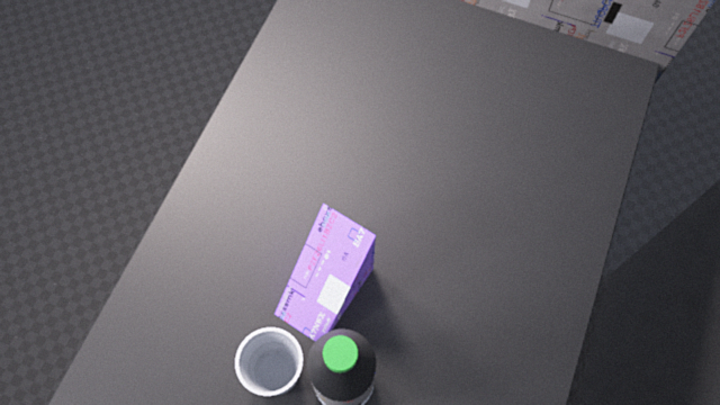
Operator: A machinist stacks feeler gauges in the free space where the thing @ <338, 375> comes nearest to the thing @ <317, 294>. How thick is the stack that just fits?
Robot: 17 mm
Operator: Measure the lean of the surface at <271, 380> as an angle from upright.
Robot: 90 deg
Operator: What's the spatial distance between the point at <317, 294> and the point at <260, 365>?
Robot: 103 mm
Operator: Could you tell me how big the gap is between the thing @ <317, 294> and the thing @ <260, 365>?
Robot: 29 mm
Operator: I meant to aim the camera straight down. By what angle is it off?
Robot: 23 deg
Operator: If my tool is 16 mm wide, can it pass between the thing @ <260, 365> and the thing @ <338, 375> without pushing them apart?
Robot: No
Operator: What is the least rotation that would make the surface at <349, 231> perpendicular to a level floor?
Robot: 44 deg
